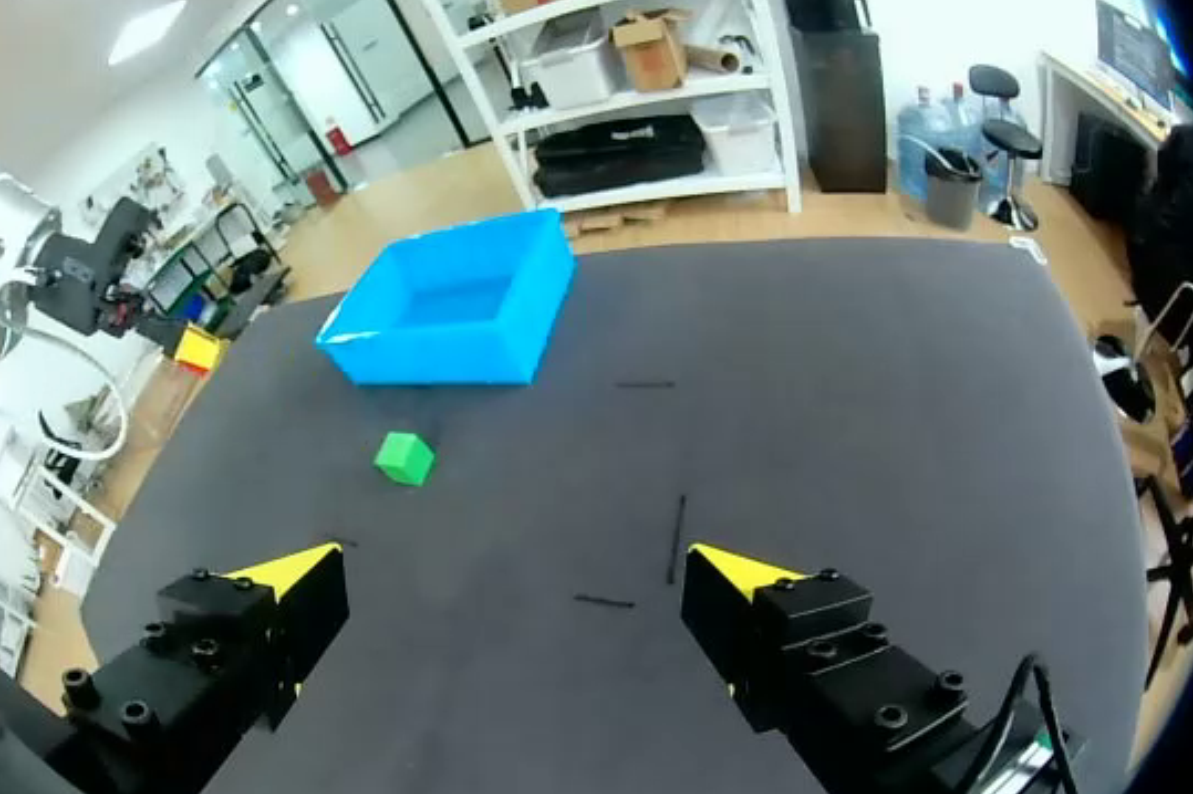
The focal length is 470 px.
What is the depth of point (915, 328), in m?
0.271
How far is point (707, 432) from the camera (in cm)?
29.8
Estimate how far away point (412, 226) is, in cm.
263.1
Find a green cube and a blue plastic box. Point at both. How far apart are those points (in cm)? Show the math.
Green cube: at (406, 456), depth ≈ 35.1 cm
Blue plastic box: at (454, 306), depth ≈ 51.2 cm
Difference across the image ≈ 14.6 cm
Depth difference = 51.2 − 35.1 = 16.1 cm
Distance = √(difference across the image² + depth difference²) = √(14.6² + 16.1²) = 21.7 cm
